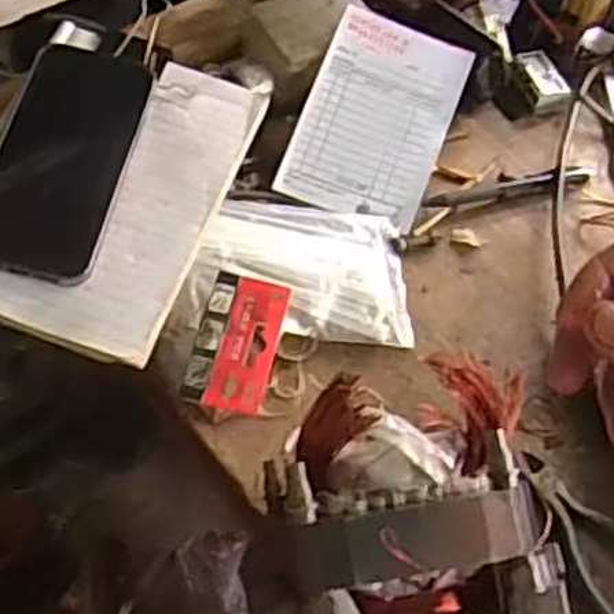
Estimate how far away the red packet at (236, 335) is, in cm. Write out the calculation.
Edge pixels: (250, 278), (216, 413)
Physical span ≈ 8.0 cm
Span in the image = √((250 − 216)² + (413 − 278)²) = 139 px
Focal length ≈ 900 px
Distance = focal length × physical span / span in the image = 900 × 8.0 / 139 = 51.8 cm
